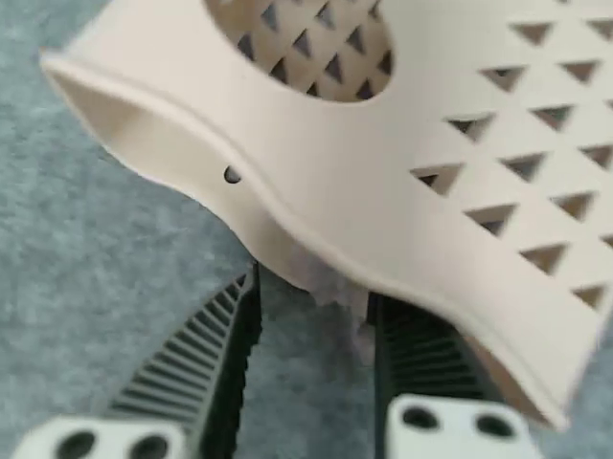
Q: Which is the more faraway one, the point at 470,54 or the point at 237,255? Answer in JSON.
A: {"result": "point at 237,255"}
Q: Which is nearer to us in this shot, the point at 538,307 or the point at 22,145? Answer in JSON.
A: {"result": "point at 538,307"}
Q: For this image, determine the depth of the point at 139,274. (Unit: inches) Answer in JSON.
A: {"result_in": 6.5}
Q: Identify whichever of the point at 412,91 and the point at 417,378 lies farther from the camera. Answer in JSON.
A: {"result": "point at 412,91"}
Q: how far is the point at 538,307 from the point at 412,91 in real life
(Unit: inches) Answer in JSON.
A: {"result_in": 2.5}
